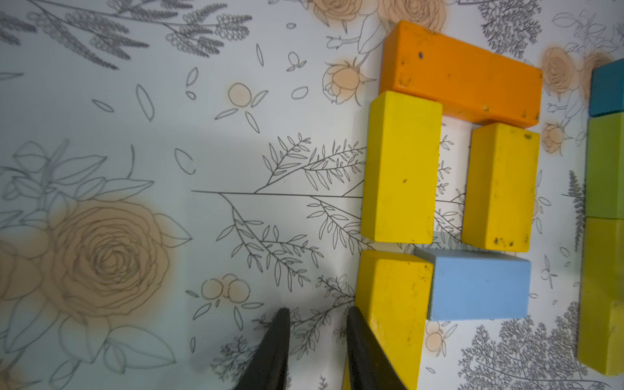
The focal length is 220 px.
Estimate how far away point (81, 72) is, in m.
0.079
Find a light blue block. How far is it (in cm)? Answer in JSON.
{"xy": [482, 282], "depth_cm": 10.7}
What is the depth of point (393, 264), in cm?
9.4
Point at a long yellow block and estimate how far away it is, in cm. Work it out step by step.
Position in the image: (406, 118)
Opposite edges: (366, 165), (436, 170)
Size in the image = √((436 - 366)² + (170 - 165)²) = 70 px
Physical size ≈ 3.1 cm
Depth = focal length · physical size / size in the image = 220 · 3.1 / 70 = 9.7 cm
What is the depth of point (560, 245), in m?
0.140
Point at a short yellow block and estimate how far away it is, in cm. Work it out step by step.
Position in the image: (503, 147)
Opposite edges: (495, 249), (507, 125)
Size in the image = √((507 - 495)² + (249 - 125)²) = 125 px
Physical size ≈ 5.8 cm
Depth = focal length · physical size / size in the image = 220 · 5.8 / 125 = 10.2 cm
